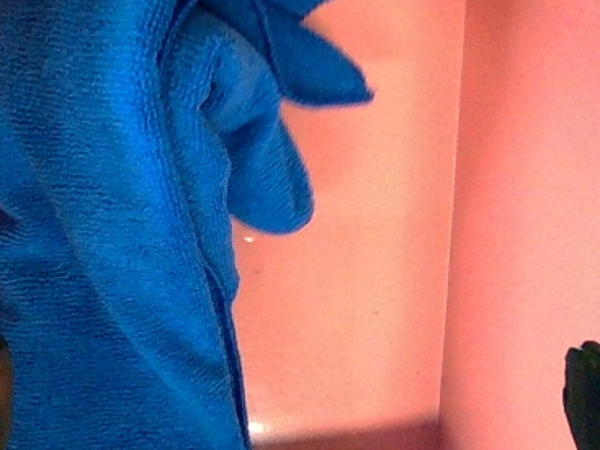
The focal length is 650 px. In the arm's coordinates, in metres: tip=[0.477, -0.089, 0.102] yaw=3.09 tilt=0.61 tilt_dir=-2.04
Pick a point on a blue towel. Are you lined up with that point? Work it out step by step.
Blue towel: pixel (111, 223)
Where the gripper would land if lowered straight down: (140, 286)
Offset right in the picture ~ -0.010 m
Offset up in the picture ~ 0.022 m
Picture right, in the arm's axes = (cos(yaw), sin(yaw)) = (cos(3.09), sin(3.09)) = (-0.999, 0.052)
Picture up, in the arm's axes = (-sin(yaw), cos(yaw)) = (-0.052, -0.999)
Move = offset right * picture right + offset up * picture up = -0.010 * (-0.999, 0.052) + 0.022 * (-0.052, -0.999) = (0.009, -0.022) m
Target = tip + move = (0.477, -0.089) + (0.009, -0.022) = (0.486, -0.111) m
Distance to move = sqrt(0.009**2 + (-0.022)**2) = 0.024 m
Lined up (within 0.02 m)? 0.024 >= 0.02, so no
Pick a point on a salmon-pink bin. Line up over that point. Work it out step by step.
Salmon-pink bin: pixel (535, 139)
Where the gripper would land if lowered straight down: (140, 286)
Offset right in the picture ~ 0.177 m
Offset up in the picture ~ 0.062 m
Picture right, in the arm's axes = (cos(yaw), sin(yaw)) = (cos(3.09), sin(3.09)) = (-0.999, 0.052)
Picture up, in the arm's axes = (-sin(yaw), cos(yaw)) = (-0.052, -0.999)
Move = offset right * picture right + offset up * picture up = 0.177 * (-0.999, 0.052) + 0.062 * (-0.052, -0.999) = (-0.180, -0.053) m
Target = tip + move = (0.477, -0.089) + (-0.180, -0.053) = (0.297, -0.142) m
Distance to move = sqrt((-0.180)**2 + (-0.053)**2) = 0.188 m
Already lined up (within 0.02 m)? 0.188 >= 0.02, so no
